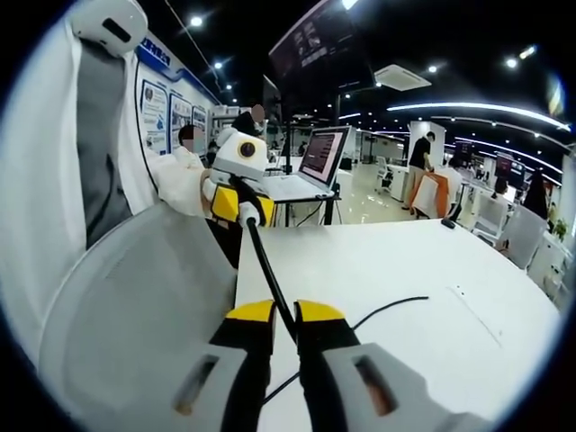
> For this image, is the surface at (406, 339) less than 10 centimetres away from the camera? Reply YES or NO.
NO
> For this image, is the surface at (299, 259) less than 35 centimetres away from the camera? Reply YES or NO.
NO
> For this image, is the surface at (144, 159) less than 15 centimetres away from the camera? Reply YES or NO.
NO
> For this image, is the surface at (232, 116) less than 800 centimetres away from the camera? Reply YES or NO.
YES
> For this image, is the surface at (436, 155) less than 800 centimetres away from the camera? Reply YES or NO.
YES
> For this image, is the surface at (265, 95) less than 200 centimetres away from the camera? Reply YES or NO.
YES
